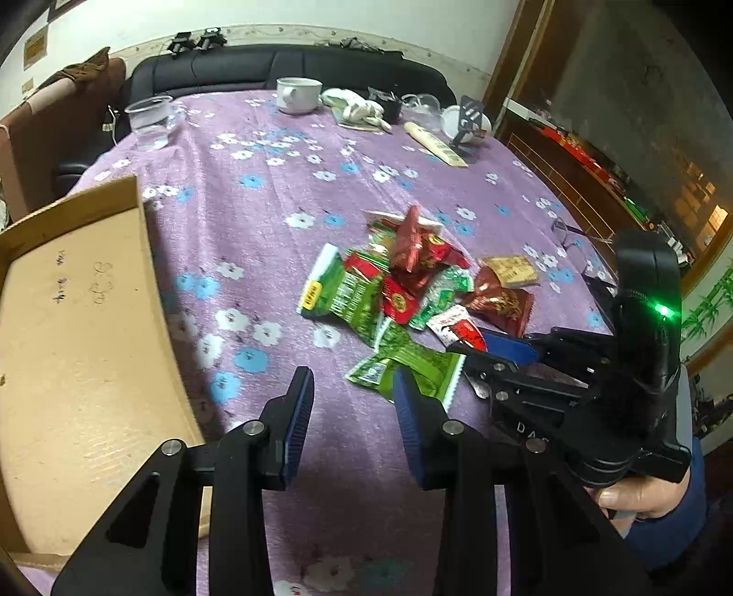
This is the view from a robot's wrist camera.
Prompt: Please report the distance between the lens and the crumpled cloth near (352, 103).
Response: The depth is 40.6 centimeters.

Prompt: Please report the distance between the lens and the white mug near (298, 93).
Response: The depth is 38.3 centimeters.

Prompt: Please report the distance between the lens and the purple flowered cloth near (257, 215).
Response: The depth is 23.5 centimeters.

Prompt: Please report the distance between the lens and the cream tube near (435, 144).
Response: The depth is 41.1 centimeters.

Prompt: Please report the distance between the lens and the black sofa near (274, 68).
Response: The depth is 94.9 centimeters.

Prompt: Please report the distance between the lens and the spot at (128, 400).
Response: The depth is 11.6 centimeters.

